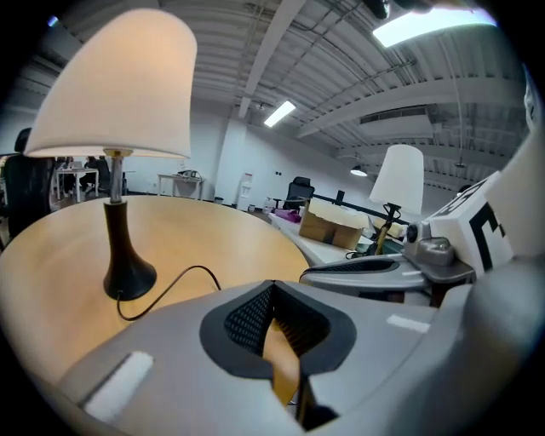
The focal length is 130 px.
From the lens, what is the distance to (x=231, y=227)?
1.616ft

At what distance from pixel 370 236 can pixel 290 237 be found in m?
0.721

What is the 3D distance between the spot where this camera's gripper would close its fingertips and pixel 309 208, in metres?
0.390

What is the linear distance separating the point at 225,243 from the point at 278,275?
187mm

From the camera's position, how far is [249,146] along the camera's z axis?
11.801 feet

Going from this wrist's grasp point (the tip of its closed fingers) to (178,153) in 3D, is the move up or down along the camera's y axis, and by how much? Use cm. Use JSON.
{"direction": "up", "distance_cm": 11.9}

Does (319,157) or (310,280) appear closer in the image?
(310,280)

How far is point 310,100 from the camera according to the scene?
2.220 meters

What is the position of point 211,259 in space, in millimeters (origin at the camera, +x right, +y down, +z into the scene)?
(-143, 101, 276)

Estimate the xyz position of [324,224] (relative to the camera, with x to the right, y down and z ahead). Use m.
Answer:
(0.208, 0.033, 0.491)

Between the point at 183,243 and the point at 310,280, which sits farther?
the point at 183,243

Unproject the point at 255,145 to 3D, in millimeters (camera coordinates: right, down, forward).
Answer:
(-543, -2192, 3637)

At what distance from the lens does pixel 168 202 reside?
0.598 m

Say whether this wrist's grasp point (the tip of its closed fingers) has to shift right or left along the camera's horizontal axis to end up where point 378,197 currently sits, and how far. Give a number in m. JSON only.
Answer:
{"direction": "right", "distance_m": 0.286}

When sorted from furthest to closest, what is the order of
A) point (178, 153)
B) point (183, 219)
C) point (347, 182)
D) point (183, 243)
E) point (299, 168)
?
1. point (347, 182)
2. point (299, 168)
3. point (183, 219)
4. point (183, 243)
5. point (178, 153)

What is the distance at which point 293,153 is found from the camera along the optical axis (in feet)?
13.462

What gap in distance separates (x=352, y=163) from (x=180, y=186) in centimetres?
668.6

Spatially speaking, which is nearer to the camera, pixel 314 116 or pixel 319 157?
pixel 314 116

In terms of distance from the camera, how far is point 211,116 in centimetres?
292.2

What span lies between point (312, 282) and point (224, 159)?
392.9cm

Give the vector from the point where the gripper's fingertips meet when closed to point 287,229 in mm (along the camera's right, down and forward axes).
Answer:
(59, 8, 472)

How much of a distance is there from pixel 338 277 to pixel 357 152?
508.2 cm

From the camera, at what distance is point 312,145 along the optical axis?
417.8 centimetres

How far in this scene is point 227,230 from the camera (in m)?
0.461

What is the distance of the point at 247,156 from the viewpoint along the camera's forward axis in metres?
3.679

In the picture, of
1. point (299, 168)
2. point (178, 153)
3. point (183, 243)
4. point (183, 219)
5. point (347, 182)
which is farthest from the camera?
point (347, 182)

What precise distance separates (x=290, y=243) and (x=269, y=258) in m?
0.151
